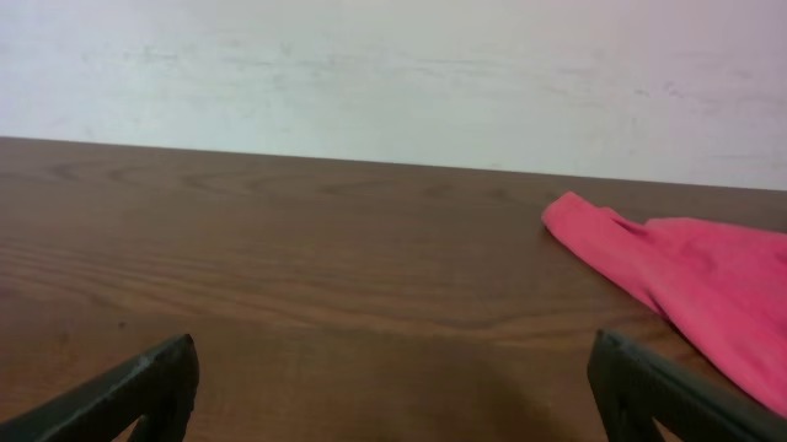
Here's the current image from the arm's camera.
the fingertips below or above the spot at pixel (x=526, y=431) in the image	above
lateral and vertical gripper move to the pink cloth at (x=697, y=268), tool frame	0.30 meters to the right / 0.13 meters down
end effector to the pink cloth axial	0.26 meters
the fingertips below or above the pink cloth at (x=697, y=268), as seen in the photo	below
